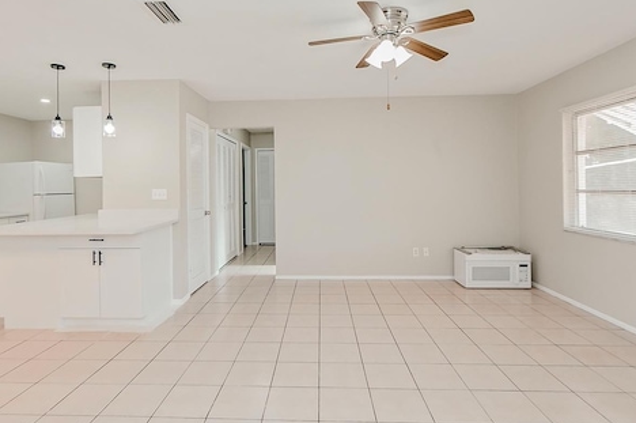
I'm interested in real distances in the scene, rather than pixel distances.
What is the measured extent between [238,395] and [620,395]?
91.2 inches

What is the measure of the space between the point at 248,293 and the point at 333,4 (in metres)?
3.45

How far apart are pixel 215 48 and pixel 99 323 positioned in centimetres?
268

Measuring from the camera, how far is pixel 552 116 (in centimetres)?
452

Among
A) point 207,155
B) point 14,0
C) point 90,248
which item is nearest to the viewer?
point 14,0

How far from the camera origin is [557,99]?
439 centimetres

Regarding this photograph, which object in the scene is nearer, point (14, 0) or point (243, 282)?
point (14, 0)

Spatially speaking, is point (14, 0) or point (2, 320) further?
point (2, 320)

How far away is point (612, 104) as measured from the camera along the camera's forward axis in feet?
12.0

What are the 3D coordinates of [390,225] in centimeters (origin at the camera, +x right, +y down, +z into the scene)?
(97, 17, 540)

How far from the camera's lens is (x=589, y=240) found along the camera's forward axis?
4055 millimetres

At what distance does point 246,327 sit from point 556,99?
4079 mm

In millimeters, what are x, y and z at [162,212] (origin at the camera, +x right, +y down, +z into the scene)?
(-1717, 7, 4285)

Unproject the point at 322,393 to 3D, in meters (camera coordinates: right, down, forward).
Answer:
(0.02, 1.12, 2.53)

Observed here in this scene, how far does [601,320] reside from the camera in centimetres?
386

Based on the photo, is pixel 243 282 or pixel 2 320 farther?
pixel 243 282

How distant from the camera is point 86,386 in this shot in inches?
102

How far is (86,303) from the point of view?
11.7 ft

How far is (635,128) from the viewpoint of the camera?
346 centimetres

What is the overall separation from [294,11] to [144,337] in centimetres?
290

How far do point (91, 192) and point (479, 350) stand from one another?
19.6 feet

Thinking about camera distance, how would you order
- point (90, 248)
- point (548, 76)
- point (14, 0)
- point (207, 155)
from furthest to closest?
point (207, 155)
point (548, 76)
point (90, 248)
point (14, 0)

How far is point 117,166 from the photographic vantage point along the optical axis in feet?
14.0
